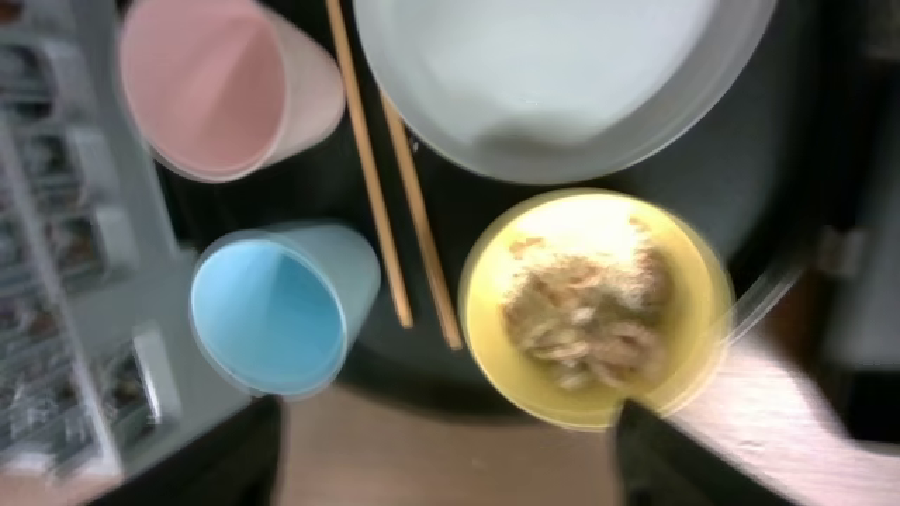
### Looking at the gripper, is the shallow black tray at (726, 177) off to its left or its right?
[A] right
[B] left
[A] right

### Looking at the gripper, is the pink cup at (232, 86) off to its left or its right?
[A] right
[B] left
[B] left

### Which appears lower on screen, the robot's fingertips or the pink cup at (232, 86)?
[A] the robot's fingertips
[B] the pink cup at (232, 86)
[A] the robot's fingertips

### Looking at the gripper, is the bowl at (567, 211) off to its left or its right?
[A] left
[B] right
[B] right

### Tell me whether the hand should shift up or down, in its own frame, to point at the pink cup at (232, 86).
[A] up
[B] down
[A] up

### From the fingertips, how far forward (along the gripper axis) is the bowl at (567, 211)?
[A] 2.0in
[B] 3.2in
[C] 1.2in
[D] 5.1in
[D] 5.1in

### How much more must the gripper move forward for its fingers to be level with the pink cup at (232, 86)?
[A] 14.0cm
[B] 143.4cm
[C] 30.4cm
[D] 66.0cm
[A] 14.0cm

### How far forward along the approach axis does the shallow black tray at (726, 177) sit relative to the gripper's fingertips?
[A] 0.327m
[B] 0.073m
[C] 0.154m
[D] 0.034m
[C] 0.154m

